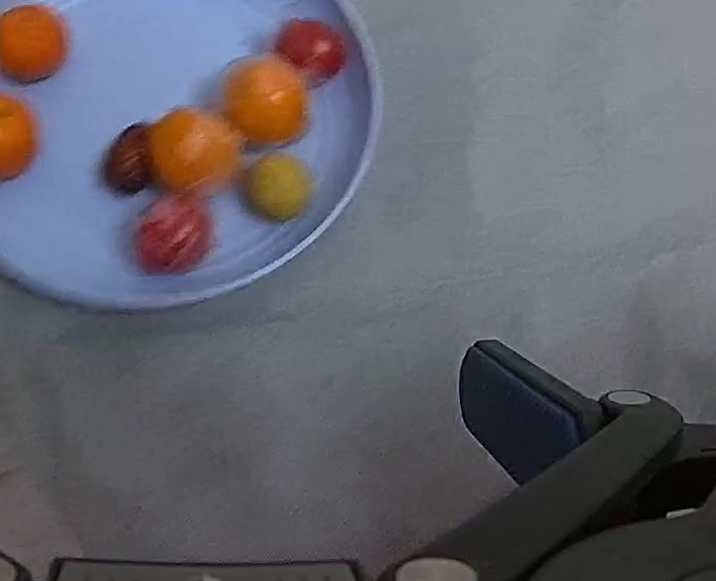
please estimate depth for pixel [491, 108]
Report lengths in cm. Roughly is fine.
35 cm from the camera.
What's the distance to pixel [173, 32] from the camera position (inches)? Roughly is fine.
It's roughly 13 in from the lens.
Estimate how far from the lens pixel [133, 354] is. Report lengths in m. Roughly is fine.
0.29 m or so.
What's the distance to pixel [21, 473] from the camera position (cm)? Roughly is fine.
Somewhere near 27 cm.
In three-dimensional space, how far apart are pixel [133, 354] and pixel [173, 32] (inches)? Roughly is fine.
Around 6 in, point to point.
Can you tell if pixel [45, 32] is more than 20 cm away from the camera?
yes
